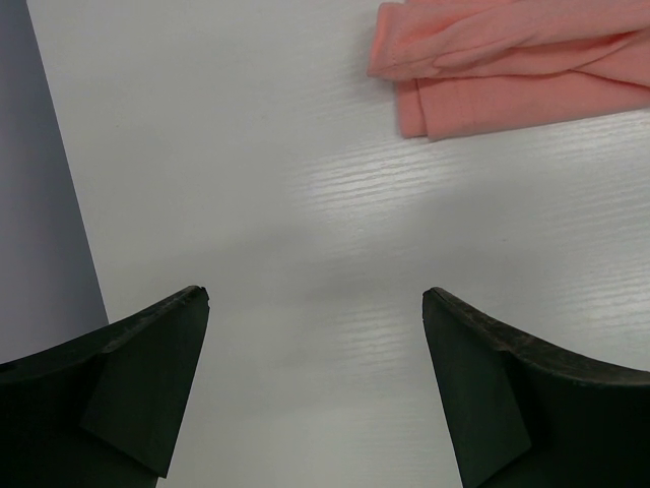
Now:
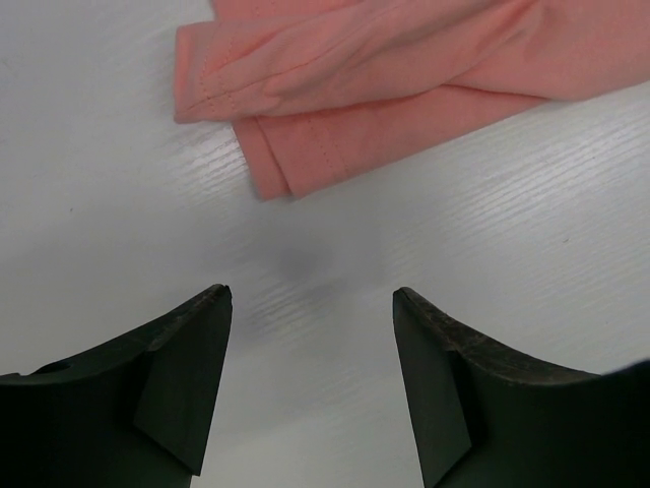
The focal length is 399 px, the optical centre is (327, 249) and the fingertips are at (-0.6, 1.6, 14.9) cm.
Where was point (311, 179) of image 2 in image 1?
[445, 125]
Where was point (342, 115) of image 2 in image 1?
[482, 81]
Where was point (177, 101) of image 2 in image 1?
[372, 62]
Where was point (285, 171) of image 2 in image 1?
[427, 117]
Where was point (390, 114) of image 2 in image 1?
[522, 87]
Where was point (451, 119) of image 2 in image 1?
[573, 100]
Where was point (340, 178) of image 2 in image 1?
[468, 130]
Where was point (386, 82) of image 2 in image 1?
[525, 63]
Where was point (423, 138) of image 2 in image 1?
[547, 112]
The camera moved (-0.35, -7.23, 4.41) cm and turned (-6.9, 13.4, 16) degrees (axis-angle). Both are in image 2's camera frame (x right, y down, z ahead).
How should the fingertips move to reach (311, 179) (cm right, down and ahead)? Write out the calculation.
In image 1: (445, 125)
Lens distortion: small
Without the rotation = (445, 125) rotated by (6.9, -13.4, -16) degrees = (307, 59)
Parallax in y = 59 - 179 = -120 px
Pixels from centre = 59 - 249 = -190 px
Depth = (focal length · move down - pixels from centre · move ahead) / parallax = (399 · (-7.23) - (-190) · 4.41) / (-120) = (-2884.77 - (-837.9)) / (-120) = -2046.87 / (-120) = 17.1 cm
Right of the camera = (x - centre x) · depth / focal length = (311 - 327) · 17.1 / 399 = -0.7 cm
Down from the camera = (y - centre y) · depth / focal length = (179 - 249) · 17.1 / 399 = -3.0 cm
Offset = (right, down, depth) - fingertips = (-0.7, -3.0, 17.1) - (-0.6, 1.6, 14.9) = (-0.1, -4.6, 2.2) cm
Between the fingers? no
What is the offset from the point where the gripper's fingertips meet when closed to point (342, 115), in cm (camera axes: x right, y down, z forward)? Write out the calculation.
In image 1: (482, 81)
Lens distortion: small
Without the rotation = (482, 81) rotated by (6.9, -13.4, -16) degrees = (331, 7)
Parallax in y = 7 - 115 = -108 px
Pixels from centre = 7 - 249 = -242 px
Depth = (focal length · move down - pixels from centre · move ahead) / parallax = (399 · (-7.23) - (-242) · 4.41) / (-108) = (-2884.77 - (-1067.22)) / (-108) = -1817.55 / (-108) = 16.8 cm
Right of the camera = (x - centre x) · depth / focal length = (342 - 327) · 16.8 / 399 = 0.6 cm
Down from the camera = (y - centre y) · depth / focal length = (115 - 249) · 16.8 / 399 = -5.6 cm
Offset = (right, down, depth) - fingertips = (0.6, -5.6, 16.8) - (-0.6, 1.6, 14.9) = (1.2, -7.2, 1.9) cm
Between the fingers? no
